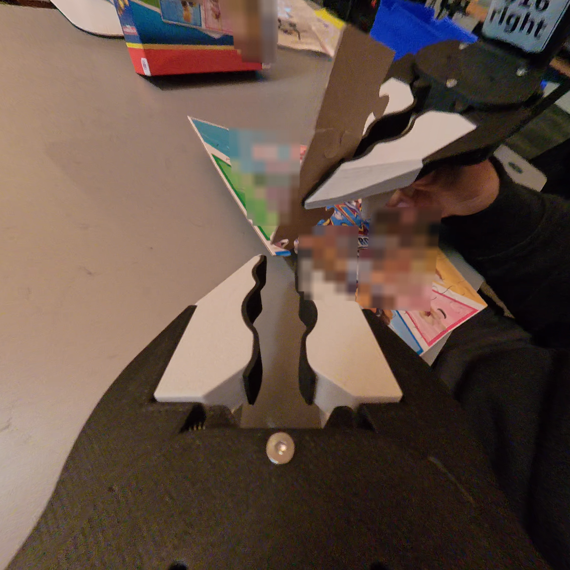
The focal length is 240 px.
greater camera distance (pixel (527, 62), pixel (532, 200)) ... pixel (532, 200)
greater camera distance (pixel (339, 138), pixel (420, 116)) ... pixel (420, 116)
true distance pixel (56, 353) to pixel (532, 200) ... 0.393 m
spatial distance pixel (369, 143) to pixel (420, 116) ... 0.029 m
pixel (369, 143) distance to camera ... 0.148 m
measured depth of pixel (329, 192) ... 0.129 m
